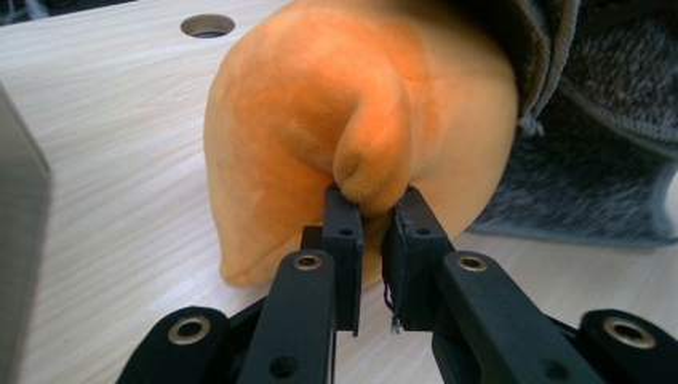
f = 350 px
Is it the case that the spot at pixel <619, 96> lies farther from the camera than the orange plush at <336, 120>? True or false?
True
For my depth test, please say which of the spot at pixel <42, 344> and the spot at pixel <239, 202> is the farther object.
Comparing the spot at pixel <42, 344> with the spot at pixel <239, 202>, the object at greater depth is the spot at pixel <42, 344>.
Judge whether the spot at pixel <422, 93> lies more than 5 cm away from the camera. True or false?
True
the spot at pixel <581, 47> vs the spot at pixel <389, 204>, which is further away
Comparing the spot at pixel <581, 47> with the spot at pixel <389, 204>, the object at greater depth is the spot at pixel <581, 47>.
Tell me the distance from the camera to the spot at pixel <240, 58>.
The camera sees the spot at pixel <240, 58> at a depth of 10.2 cm.
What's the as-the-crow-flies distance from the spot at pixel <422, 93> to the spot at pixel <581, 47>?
A string stretched from the spot at pixel <422, 93> to the spot at pixel <581, 47> would measure 6.9 cm.
